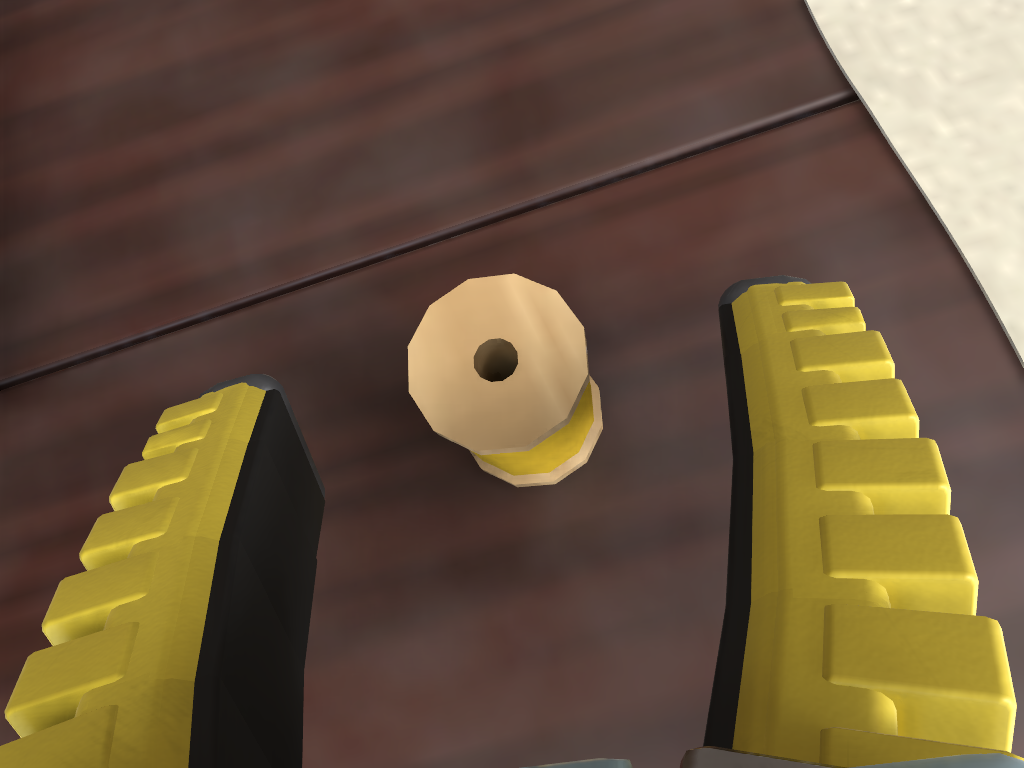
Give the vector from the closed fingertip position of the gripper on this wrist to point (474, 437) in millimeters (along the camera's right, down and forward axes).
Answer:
(-5, 4, -5)

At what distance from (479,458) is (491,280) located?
0.048 metres

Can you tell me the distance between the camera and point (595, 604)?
0.550 ft

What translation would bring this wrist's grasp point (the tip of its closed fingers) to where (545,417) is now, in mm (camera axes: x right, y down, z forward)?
(6, 1, -6)

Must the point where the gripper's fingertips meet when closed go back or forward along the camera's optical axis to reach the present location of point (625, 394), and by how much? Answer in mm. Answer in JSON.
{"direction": "forward", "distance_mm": 38}

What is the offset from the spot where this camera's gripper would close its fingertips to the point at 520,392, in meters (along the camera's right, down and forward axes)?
(0.002, -0.003, -0.004)

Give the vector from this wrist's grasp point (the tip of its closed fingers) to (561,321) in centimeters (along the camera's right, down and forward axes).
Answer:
(0.9, -1.5, -0.2)

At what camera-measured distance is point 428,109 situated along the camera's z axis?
0.206 m

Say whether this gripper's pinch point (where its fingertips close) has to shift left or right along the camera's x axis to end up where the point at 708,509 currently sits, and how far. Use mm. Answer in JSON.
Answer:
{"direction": "right", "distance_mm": 42}

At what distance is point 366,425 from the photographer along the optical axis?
0.611 ft

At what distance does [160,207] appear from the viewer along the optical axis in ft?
0.694

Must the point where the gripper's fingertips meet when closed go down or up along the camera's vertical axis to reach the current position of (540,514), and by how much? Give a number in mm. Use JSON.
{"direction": "down", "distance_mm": 23}

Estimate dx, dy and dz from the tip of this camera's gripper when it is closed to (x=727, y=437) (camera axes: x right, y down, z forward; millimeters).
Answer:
(47, 7, 32)

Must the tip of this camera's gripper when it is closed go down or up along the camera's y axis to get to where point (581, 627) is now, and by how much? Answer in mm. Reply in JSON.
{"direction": "down", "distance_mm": 45}

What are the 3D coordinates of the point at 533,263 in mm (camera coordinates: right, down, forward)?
(5, -28, 190)

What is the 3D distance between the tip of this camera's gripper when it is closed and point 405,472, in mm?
50

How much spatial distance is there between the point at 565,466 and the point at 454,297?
4.9 cm

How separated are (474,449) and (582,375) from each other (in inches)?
0.86

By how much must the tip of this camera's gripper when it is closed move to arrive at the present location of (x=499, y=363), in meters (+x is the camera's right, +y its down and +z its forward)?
(-0.002, -0.009, 0.012)

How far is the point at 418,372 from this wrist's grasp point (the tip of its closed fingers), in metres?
0.017
